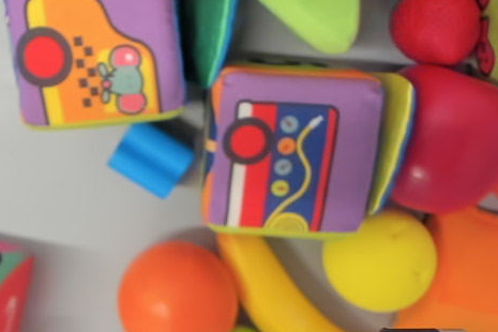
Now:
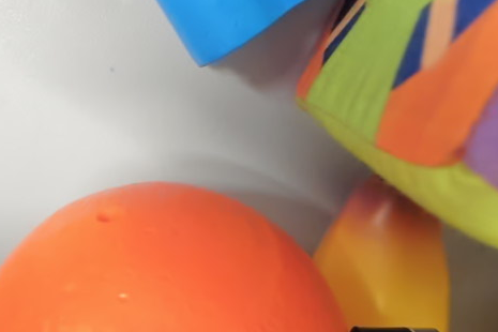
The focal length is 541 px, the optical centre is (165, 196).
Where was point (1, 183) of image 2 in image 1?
[114, 255]
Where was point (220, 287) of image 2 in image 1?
[184, 265]
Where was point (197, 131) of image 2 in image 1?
[175, 210]
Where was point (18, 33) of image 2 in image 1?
[101, 203]
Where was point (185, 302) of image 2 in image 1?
[176, 272]
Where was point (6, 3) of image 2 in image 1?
[93, 195]
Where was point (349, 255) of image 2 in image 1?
[239, 236]
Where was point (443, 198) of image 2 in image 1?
[215, 228]
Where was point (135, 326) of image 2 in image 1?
[165, 282]
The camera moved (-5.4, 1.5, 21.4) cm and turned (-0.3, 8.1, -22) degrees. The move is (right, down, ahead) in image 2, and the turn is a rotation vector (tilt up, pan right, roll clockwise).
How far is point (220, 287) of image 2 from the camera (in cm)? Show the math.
In image 1: (184, 265)
Lens distortion: small
With the camera's turn undone = (184, 265) rotated by (0.3, -8.1, 22) degrees = (82, 250)
Parallax in x = 82 - 220 = -138 px
Pixels from centre = 82 - 165 = -83 px
Depth = (focal length * move right - pixels from centre * move ahead) / parallax = (541 * (-5.4) - (-83) * 21.4) / (-138) = (-2921.4 - (-1776.2)) / (-138) = -1145.2 / (-138) = 8.3 cm
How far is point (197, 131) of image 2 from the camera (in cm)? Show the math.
In image 1: (175, 210)
Lens distortion: small
With the camera's turn undone = (175, 210) rotated by (0.3, -8.1, 22) degrees = (95, 195)
Parallax in x = 95 - 197 = -102 px
Pixels from centre = 95 - 165 = -70 px
Depth = (focal length * move right - pixels from centre * move ahead) / parallax = (541 * (-5.4) - (-70) * 21.4) / (-102) = (-2921.4 - (-1498)) / (-102) = -1423.4 / (-102) = 14.0 cm
